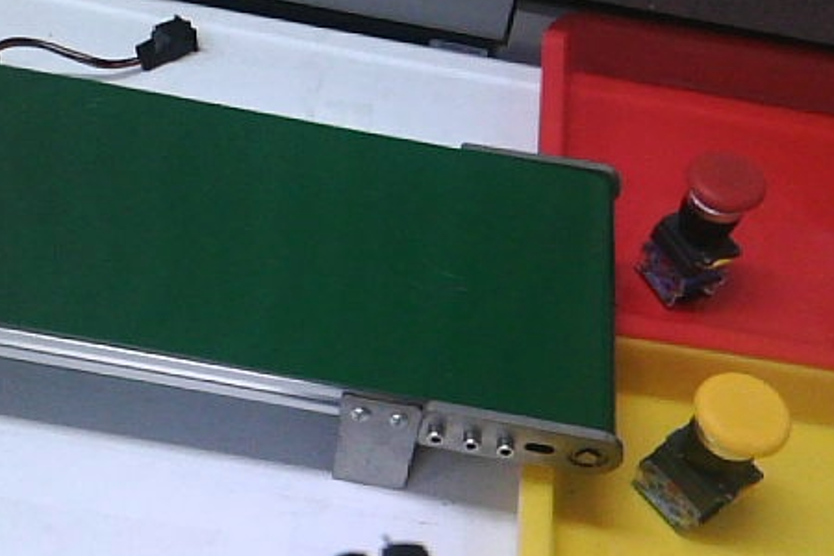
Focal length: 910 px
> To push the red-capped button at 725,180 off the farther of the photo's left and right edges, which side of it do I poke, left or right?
right
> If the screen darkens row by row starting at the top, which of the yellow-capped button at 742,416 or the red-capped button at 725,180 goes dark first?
the red-capped button
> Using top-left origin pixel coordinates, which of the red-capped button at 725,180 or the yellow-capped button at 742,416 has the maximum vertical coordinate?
the yellow-capped button
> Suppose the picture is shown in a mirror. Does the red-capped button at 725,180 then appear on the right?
no
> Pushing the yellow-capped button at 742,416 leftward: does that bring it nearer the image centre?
yes
